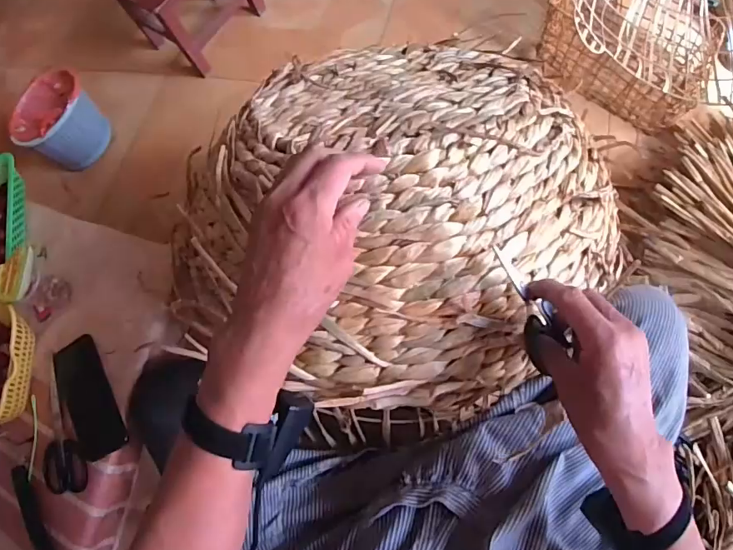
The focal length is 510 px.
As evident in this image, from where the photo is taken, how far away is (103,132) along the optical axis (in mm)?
1178

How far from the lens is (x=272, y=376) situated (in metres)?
0.342

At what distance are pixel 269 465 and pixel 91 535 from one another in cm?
37.4

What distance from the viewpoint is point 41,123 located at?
42.21 inches

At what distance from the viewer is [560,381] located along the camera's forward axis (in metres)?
0.370

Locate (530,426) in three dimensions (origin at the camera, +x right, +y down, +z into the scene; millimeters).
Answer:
(165, 150, 472)

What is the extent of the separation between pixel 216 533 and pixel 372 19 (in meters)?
1.278

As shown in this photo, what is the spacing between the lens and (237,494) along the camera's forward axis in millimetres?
334

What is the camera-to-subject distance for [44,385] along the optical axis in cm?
59.5

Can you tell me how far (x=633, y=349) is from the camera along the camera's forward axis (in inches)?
13.31

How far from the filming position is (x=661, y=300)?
0.482m

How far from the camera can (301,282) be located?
1.104ft

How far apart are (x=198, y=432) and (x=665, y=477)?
0.349 meters

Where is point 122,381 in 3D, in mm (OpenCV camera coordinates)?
(-303, 142, 586)

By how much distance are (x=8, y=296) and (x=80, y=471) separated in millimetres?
248

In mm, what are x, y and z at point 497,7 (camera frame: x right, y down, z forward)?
(356, -664, 1145)
